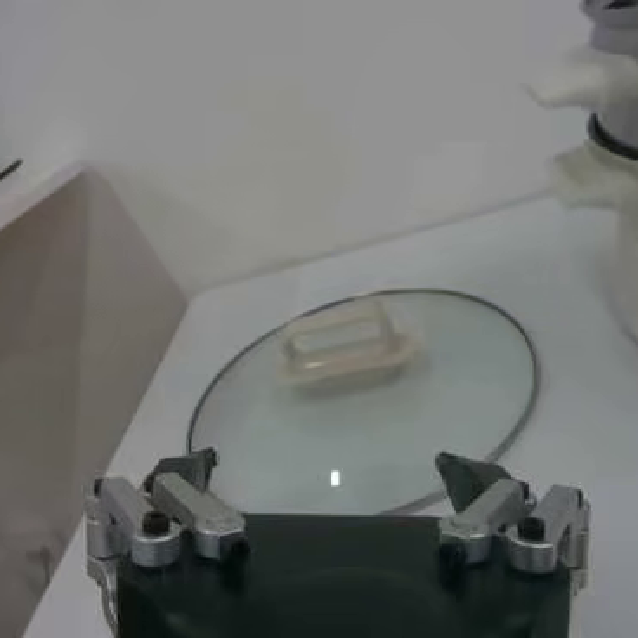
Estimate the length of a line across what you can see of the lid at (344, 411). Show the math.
True span ≈ 27.7 cm
Opposite edges: (189, 446), (537, 369)
Apparent span = √((537 - 189)² + (446 - 369)²) = 356 px
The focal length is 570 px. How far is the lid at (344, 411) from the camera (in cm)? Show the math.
Distance = focal length × true span / apparent span = 570 × 27.7 / 356 = 44.4 cm
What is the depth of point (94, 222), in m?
0.709
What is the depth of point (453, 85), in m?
0.594
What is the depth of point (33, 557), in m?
1.046
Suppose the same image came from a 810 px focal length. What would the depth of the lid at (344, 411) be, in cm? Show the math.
Distance = focal length × true span / apparent span = 810 × 27.7 / 356 = 63.0 cm
